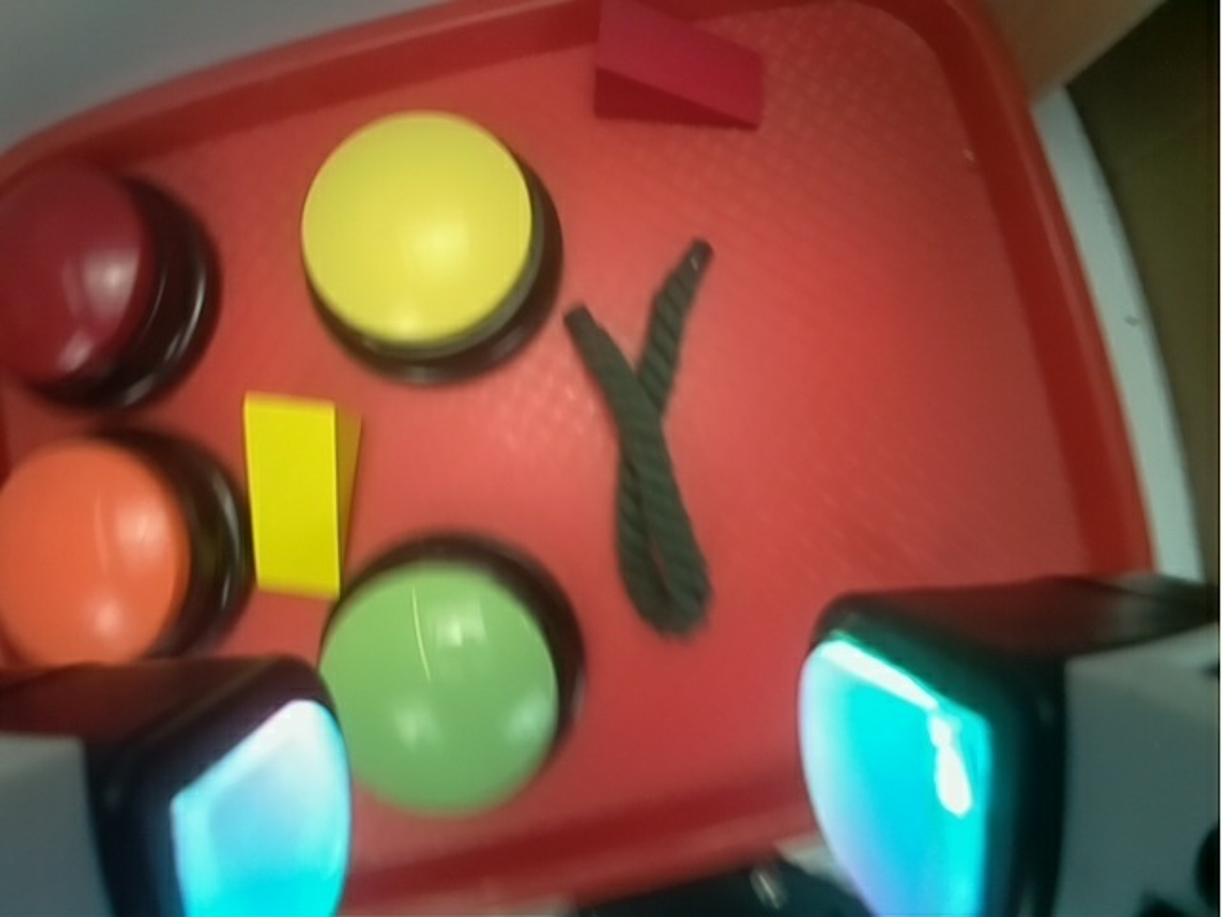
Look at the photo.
Set the gripper width for the yellow button at 421,232: how wide is it in cm? Tell me briefly. Answer: The real-world width of the yellow button at 421,232 is close to 7.2 centimeters.
How far does the green button at 443,677 lie from the point of view of this shot in cm? Tell me briefly. Answer: The green button at 443,677 is at a depth of 18.5 centimeters.
Determine the distance from the yellow button at 421,232 to the green button at 443,677. In cm, please. Tell me briefly. Answer: Between the yellow button at 421,232 and the green button at 443,677, the distance is 13.4 centimeters.
